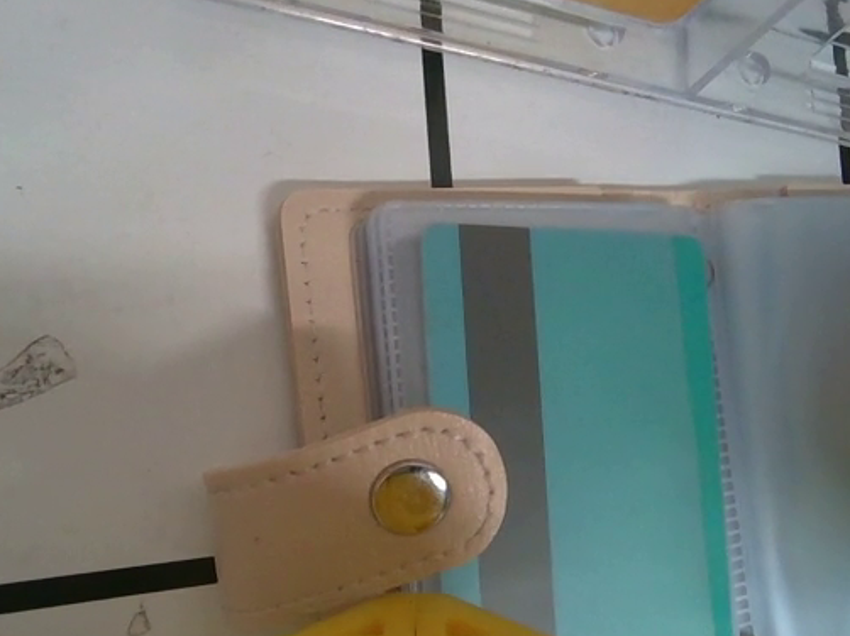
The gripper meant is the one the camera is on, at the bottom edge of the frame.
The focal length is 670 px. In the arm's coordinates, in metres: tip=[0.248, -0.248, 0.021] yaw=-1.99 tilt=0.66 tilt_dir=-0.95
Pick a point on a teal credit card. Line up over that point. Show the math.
Teal credit card: pixel (569, 344)
Spot straight below the gripper: (385, 604)
Error right in the picture ≈ 0.027 m
Error up in the picture ≈ 0.042 m
Picture right, in the arm's axes = (cos(yaw), sin(yaw)) = (cos(-1.99), sin(-1.99)) = (-0.407, -0.913)
Picture up, in the arm's axes = (-sin(yaw), cos(yaw)) = (0.913, -0.407)
Move = error right × picture right + error up × picture up = 0.027 × (-0.407, -0.913) + 0.042 × (0.913, -0.407) = (0.027, -0.042) m
Target = tip + move = (0.248, -0.248) + (0.027, -0.042) = (0.275, -0.290) m
Length of the move = √(0.027² + (-0.042)²) = 0.050 m
Already lined up (within 0.02 m)? 0.050 ≥ 0.02, so no
